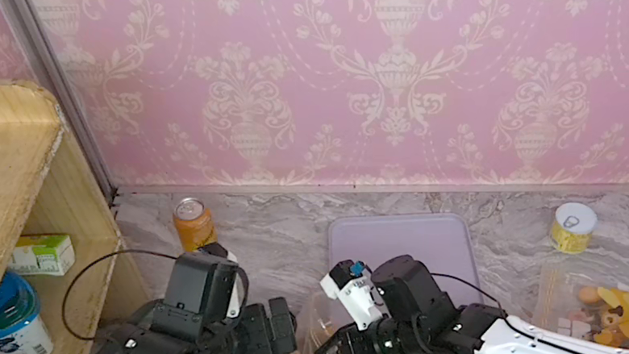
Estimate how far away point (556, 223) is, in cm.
111.5
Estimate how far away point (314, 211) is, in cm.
119.3
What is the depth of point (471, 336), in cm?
63.8
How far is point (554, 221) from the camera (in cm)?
111.7
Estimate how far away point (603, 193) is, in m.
1.222
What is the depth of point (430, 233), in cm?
115.8
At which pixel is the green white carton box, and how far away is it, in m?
(33, 253), 0.793 m
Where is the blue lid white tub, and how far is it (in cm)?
(12, 335), 68.3 cm
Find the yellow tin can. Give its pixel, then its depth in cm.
(572, 226), 109.4 cm
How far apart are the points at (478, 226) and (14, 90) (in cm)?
80.5
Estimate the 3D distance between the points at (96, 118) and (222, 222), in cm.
30.6
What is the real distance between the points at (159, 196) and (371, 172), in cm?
43.8
